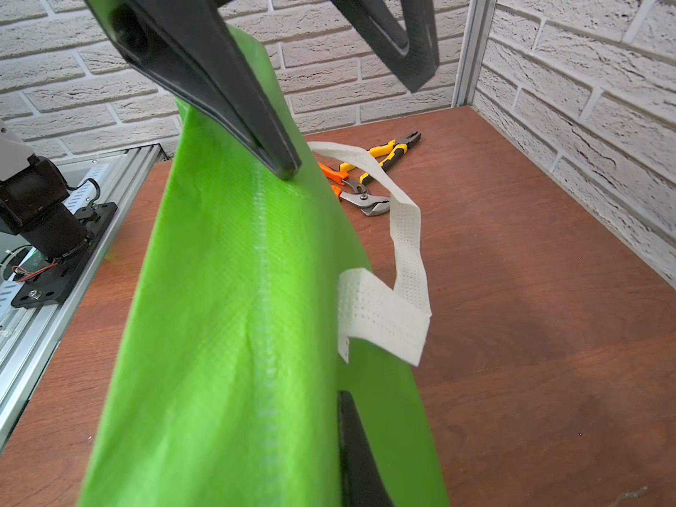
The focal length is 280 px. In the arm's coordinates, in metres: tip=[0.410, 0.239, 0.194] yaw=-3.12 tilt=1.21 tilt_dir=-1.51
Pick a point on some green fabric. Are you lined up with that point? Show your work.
Green fabric: at (265, 419)
Where the gripper would land if it went straight down: (333, 411)
Gap right in the picture: about -0.014 m
Gap up in the picture: about -0.009 m
Picture right, in the arm's axes = (cos(yaw), sin(yaw)) = (cos(-3.12), sin(-3.12)) = (-1.000, -0.022)
Picture up, in the arm's axes = (-sin(yaw), cos(yaw)) = (0.022, -1.000)
Move = gap right * picture right + gap up * picture up = -0.014 * (-1.000, -0.022) + (-0.009) * (0.022, -1.000) = (0.014, 0.009) m
Target = tip + move = (0.410, 0.239) + (0.014, 0.009) = (0.424, 0.248) m
Distance to move = sqrt(0.014^2 + 0.009^2) = 0.017 m
Lined up (within 0.02 m)? 0.017 < 0.02, so yes
